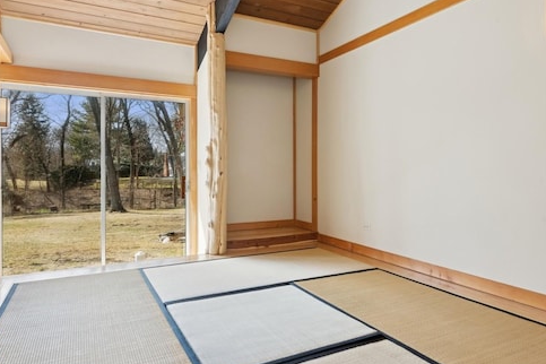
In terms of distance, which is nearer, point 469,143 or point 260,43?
point 469,143

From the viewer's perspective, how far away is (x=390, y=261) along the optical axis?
3831mm

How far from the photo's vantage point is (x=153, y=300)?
2.70m

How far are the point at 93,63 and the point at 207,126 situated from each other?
1.45m

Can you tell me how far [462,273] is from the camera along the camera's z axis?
3.15 m

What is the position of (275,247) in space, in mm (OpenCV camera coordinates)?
(21, 801, 4516)

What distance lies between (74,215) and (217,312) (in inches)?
106

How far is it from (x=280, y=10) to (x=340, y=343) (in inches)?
152

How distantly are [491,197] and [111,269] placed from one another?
11.1 ft

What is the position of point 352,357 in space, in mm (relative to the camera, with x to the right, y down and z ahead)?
(408, 912, 1919)

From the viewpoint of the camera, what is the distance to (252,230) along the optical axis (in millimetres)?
5003

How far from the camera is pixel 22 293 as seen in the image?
110 inches

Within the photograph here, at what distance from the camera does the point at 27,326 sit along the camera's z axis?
7.29 feet

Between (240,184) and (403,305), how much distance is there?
281 centimetres

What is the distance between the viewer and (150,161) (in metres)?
4.50

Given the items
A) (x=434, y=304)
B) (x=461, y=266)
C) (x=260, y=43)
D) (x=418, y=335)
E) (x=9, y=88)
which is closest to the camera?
(x=418, y=335)

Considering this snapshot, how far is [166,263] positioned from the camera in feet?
12.1

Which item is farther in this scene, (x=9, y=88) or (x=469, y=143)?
(x=9, y=88)

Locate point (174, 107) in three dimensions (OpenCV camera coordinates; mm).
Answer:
(-1268, -950, 4654)

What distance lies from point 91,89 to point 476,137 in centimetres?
390

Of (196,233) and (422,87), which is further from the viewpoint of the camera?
(196,233)

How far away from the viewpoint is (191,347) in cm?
199

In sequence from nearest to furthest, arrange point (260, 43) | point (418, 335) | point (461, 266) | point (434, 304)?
point (418, 335) < point (434, 304) < point (461, 266) < point (260, 43)
